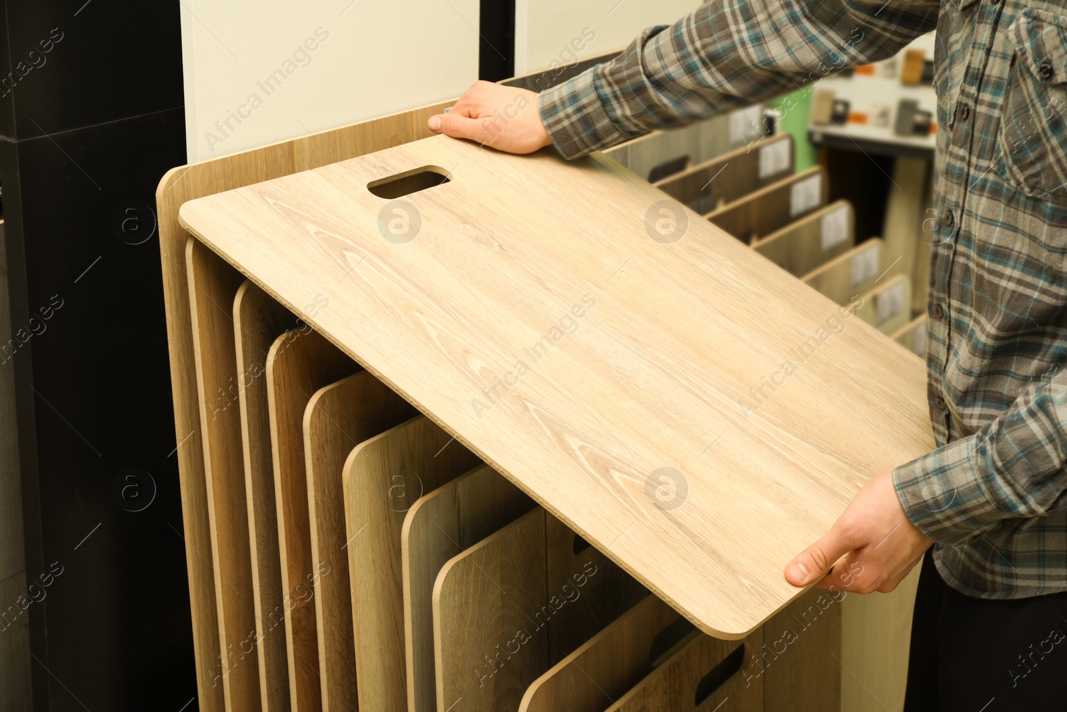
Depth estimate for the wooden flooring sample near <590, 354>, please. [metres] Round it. 1.4
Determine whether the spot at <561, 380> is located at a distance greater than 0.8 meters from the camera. yes
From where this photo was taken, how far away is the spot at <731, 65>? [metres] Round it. 1.5
